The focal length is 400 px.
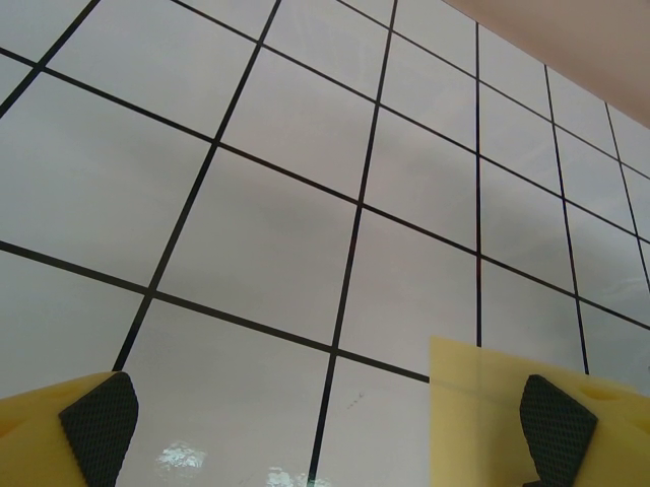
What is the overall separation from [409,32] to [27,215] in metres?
0.345

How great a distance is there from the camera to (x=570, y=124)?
0.430 meters

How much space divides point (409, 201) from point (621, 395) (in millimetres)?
218

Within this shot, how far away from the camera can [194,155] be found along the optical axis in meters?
0.232

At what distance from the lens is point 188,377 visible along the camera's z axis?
0.185 meters

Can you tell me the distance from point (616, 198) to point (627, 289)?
10.9 centimetres

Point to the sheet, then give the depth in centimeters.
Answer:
[472,406], 23.9 centimeters

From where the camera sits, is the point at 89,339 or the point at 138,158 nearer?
the point at 89,339

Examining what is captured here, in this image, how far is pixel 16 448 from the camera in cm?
6.2

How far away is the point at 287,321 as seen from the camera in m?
0.215

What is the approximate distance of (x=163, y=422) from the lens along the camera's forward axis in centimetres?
17.3

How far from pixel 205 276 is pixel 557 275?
10.74 inches

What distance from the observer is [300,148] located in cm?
26.6

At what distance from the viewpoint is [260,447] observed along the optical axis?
0.185 metres

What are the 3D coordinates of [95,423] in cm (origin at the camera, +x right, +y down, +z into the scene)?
(-4.6, 3.6, 8.0)

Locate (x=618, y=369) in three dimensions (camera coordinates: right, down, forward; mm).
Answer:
(225, 95, 304)

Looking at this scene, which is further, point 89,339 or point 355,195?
point 355,195

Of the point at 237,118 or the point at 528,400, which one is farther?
the point at 237,118
